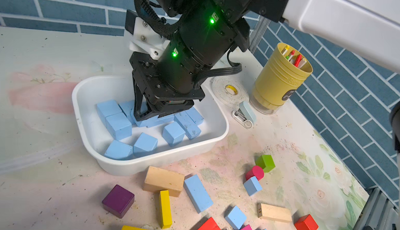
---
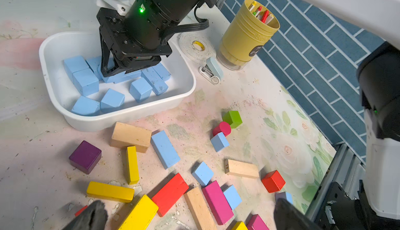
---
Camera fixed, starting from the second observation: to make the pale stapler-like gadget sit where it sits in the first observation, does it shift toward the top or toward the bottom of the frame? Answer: toward the bottom
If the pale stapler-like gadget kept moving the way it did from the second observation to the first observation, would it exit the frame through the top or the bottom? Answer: the bottom
